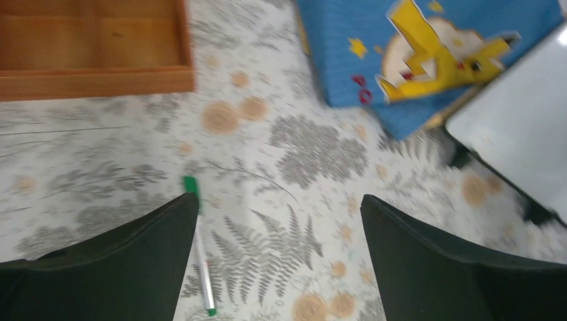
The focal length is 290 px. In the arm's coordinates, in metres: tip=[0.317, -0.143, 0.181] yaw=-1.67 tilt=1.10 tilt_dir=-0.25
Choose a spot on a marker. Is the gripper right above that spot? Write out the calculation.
Marker: at (201, 255)
Going straight down, the gripper lands at: (237, 212)
Error right in the image ≈ -0.036 m
Error up in the image ≈ -0.044 m
Image right, in the arm's axes = (cos(yaw), sin(yaw)) = (cos(-1.67), sin(-1.67)) = (-0.099, -0.995)
Image up, in the arm's axes = (-sin(yaw), cos(yaw)) = (0.995, -0.099)
Move = error right × image right + error up × image up = -0.036 × (-0.099, -0.995) + (-0.044) × (0.995, -0.099) = (-0.040, 0.040) m
Target = tip + move = (0.317, -0.143) + (-0.040, 0.040) = (0.277, -0.103) m
Length of the move = √((-0.040)² + 0.040²) = 0.057 m
Lined up (within 0.02 m)? 0.057 ≥ 0.02, so no
